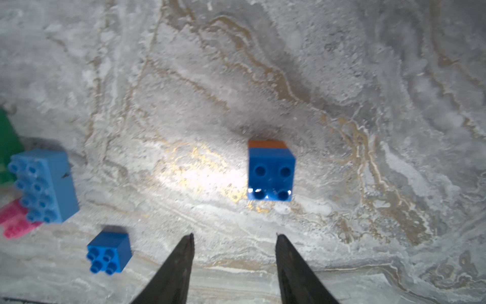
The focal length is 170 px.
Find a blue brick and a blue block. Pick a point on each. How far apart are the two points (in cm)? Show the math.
Blue brick: pixel (272, 163), depth ≈ 11.2 cm
Blue block: pixel (108, 254), depth ≈ 17.2 cm
Difference in the image plane ≈ 17.8 cm
Depth difference = 17.2 - 11.2 = 6.0 cm
Total distance = √(difference in the image plane² + depth difference²) = √(17.8² + 6.0²) = 18.8 cm
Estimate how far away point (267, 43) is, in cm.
13.2
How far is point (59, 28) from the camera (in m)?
0.13
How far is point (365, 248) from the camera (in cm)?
17.9
